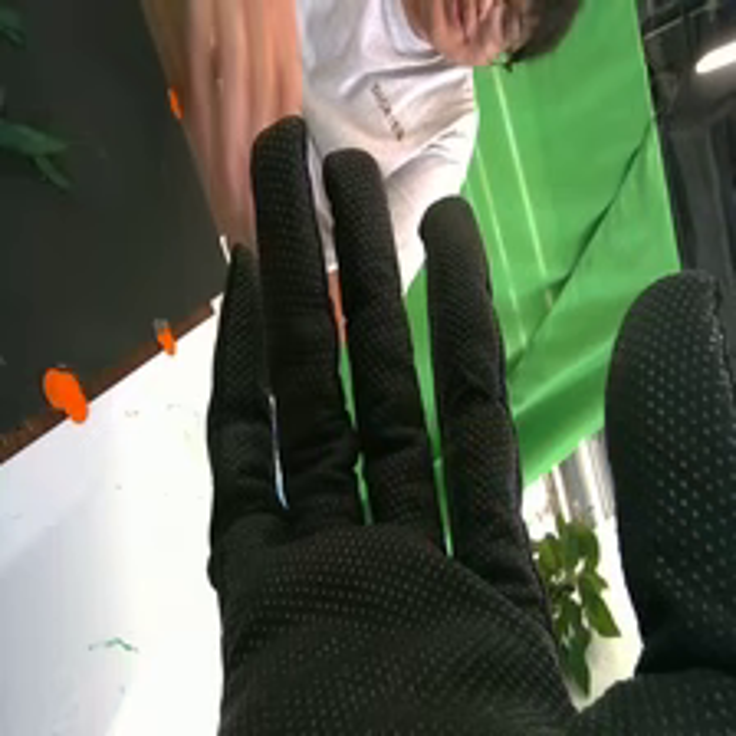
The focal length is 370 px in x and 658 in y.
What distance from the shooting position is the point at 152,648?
0.21 metres

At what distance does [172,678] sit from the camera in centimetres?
21.5

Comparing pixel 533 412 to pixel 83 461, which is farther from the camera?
pixel 533 412

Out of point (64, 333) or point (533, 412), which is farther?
point (533, 412)

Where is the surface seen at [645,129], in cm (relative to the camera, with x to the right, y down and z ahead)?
(105.1, -50.9, 141.1)

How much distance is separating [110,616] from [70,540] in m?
0.03

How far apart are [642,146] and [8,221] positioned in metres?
1.78

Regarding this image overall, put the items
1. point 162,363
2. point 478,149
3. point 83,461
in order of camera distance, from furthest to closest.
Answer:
1. point 478,149
2. point 162,363
3. point 83,461

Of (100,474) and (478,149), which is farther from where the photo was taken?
(478,149)

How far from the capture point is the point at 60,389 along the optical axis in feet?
0.64

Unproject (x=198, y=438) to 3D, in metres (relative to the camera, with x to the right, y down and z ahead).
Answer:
(-0.135, 0.032, 0.288)

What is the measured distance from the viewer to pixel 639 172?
4.646 feet

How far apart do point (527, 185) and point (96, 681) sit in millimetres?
1515

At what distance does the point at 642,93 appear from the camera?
4.524ft

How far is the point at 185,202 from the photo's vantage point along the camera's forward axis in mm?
348

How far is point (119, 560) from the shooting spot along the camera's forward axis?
20.3cm

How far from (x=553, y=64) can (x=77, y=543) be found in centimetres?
156.0

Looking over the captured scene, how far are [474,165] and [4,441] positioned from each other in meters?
1.43

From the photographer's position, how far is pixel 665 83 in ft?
7.99

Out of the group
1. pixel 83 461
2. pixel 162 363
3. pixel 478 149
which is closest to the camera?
pixel 83 461

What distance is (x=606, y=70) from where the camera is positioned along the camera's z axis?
134.9 centimetres

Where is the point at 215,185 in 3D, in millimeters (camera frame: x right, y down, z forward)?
(-174, -113, 412)

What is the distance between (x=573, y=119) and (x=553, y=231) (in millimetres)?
237
